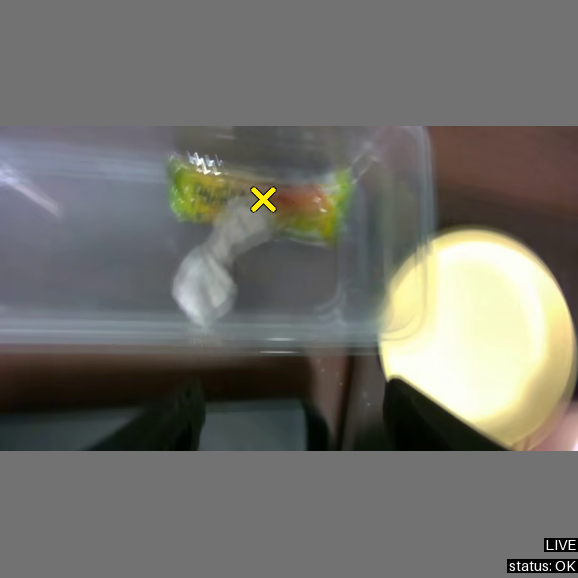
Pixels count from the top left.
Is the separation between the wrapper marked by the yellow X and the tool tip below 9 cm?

nope

